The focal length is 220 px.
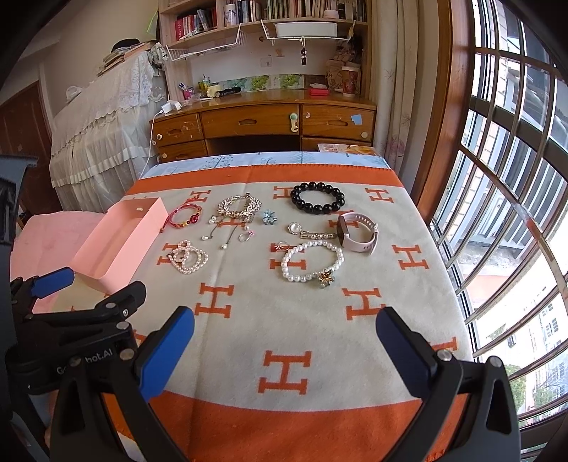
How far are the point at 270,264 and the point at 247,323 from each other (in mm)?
83

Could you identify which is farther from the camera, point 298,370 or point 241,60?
point 241,60

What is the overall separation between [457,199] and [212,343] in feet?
3.22

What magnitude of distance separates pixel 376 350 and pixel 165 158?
1354mm

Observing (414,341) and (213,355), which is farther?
(213,355)

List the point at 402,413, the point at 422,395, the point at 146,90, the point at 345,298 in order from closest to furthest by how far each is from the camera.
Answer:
the point at 422,395
the point at 402,413
the point at 345,298
the point at 146,90

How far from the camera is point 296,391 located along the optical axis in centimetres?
17.0

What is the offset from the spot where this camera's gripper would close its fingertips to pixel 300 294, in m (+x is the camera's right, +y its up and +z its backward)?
(0.017, -0.020, -0.116)

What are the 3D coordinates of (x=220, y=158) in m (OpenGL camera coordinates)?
(-0.172, 0.230, -0.528)

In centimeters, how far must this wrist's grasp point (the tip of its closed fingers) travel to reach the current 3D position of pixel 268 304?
11.4

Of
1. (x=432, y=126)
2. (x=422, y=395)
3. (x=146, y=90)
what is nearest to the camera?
(x=422, y=395)

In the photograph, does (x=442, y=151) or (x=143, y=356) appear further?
(x=442, y=151)

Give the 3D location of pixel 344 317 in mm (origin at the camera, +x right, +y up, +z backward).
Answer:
(64, -78, -221)

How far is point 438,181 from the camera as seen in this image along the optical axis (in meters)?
0.67

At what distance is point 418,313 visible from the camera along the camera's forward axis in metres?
0.21

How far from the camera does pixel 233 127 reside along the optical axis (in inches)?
36.43

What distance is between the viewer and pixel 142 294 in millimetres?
134

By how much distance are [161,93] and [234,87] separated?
1.609ft

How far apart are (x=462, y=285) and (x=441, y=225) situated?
35.6 centimetres

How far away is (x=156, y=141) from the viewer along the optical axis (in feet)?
3.24

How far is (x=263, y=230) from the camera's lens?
321mm

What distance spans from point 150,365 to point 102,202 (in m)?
1.80

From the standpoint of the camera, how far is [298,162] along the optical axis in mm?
481

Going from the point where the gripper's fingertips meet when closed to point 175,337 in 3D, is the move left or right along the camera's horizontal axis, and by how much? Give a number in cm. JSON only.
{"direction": "left", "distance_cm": 5.2}

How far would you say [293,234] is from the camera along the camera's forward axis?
313 millimetres

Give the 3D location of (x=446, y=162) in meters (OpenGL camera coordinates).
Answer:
(0.603, 0.308, -0.601)

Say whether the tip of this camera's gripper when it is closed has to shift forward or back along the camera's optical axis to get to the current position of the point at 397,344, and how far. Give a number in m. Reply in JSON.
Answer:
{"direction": "back", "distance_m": 0.047}
